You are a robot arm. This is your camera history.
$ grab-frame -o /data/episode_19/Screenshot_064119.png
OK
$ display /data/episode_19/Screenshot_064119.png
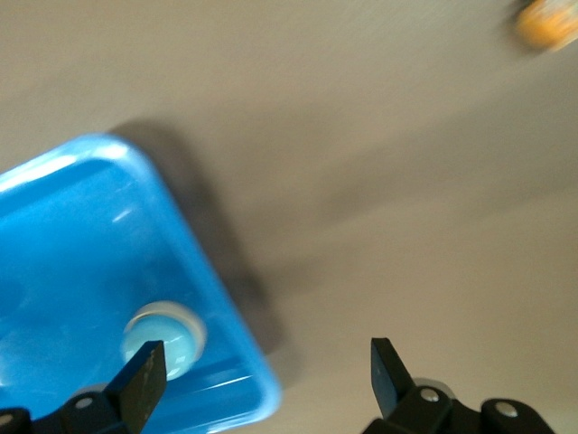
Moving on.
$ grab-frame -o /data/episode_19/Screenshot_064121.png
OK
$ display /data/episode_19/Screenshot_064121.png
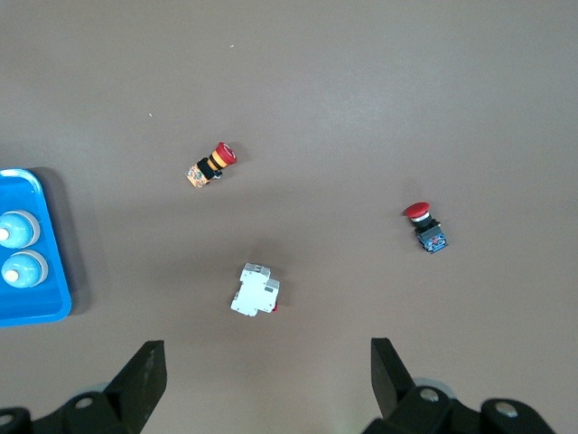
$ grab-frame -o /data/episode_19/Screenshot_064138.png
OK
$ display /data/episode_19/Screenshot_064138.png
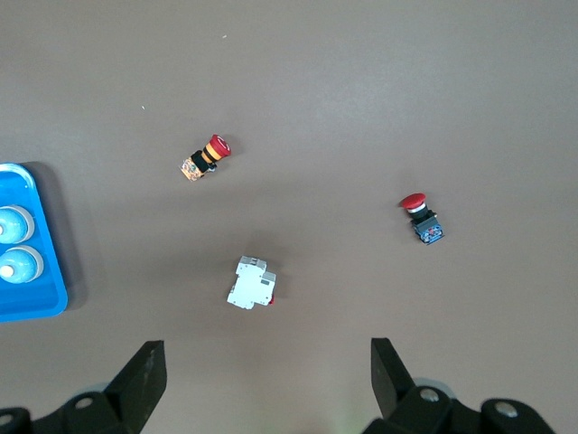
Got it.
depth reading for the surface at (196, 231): 0.589 m
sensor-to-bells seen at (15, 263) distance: 0.566 m
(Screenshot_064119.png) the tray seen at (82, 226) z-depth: 0.265 m
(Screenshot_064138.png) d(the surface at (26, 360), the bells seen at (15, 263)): 0.219 m
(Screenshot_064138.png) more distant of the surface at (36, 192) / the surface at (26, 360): The surface at (26, 360)
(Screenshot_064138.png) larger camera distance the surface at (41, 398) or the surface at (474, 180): The surface at (41, 398)
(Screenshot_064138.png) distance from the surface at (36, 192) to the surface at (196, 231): 0.255 m
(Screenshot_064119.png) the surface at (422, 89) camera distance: 0.220 m
